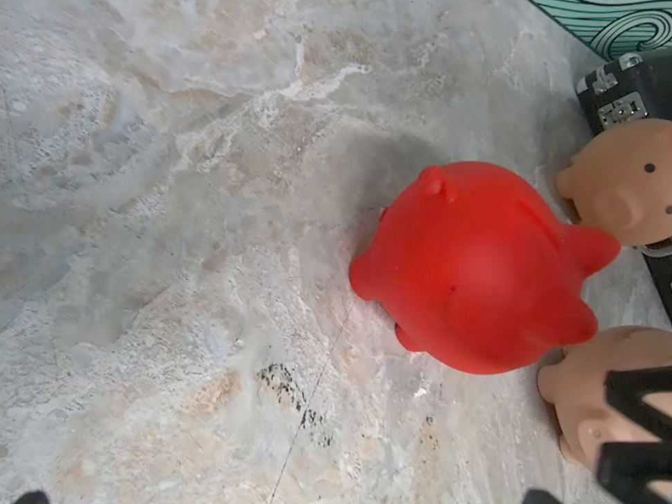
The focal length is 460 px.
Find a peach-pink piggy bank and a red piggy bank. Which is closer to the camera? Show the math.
Peach-pink piggy bank: pixel (635, 181), depth: about 39.6 cm
Red piggy bank: pixel (475, 265), depth: about 24.2 cm
Comparison: 24.2 < 39.6
Closer to the camera: red piggy bank
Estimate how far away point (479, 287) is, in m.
0.242
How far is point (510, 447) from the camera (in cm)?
33.7
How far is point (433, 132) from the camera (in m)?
0.380
